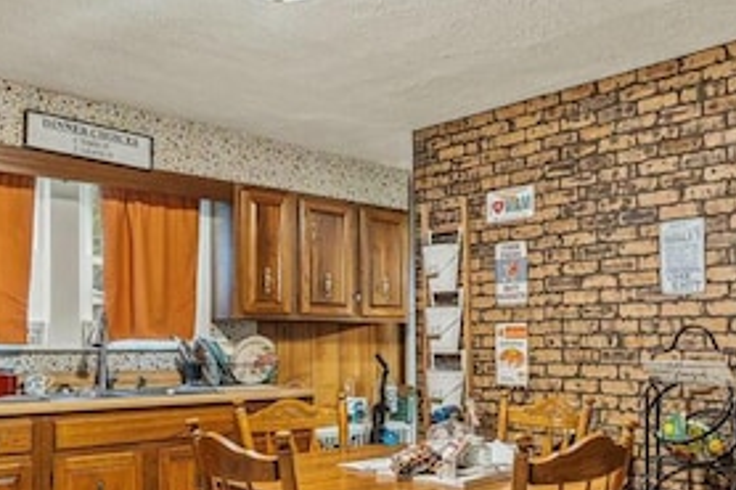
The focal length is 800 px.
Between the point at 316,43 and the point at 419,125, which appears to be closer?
the point at 316,43

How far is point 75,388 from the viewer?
4.30m

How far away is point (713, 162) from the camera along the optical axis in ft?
10.3

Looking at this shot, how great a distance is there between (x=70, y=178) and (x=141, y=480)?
155 centimetres

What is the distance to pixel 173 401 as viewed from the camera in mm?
4018

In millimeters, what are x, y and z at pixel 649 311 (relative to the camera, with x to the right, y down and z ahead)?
(1211, 284, 3304)

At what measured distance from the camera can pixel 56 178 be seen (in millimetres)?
4324

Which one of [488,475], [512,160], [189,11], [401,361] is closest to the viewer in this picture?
[488,475]

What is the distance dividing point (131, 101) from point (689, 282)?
116 inches

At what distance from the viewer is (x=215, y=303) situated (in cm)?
487

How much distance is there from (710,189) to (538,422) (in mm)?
1174

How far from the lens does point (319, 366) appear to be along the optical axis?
17.2ft

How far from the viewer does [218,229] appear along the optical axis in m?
4.94

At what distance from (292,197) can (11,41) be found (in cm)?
172

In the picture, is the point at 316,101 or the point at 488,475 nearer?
the point at 488,475

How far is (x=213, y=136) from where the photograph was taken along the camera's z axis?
4884 mm

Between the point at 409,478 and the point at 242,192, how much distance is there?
258cm

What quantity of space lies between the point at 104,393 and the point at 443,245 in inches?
74.6

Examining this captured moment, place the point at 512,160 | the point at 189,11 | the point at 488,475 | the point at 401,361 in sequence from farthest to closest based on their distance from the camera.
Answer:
the point at 401,361 > the point at 512,160 > the point at 189,11 > the point at 488,475

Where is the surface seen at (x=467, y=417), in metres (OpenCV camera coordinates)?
(0.39, 0.67, 3.01)

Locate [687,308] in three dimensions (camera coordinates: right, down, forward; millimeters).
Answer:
(1320, 262, 3169)

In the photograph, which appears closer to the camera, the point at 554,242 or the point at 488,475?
the point at 488,475

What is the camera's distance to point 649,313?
3.30 metres
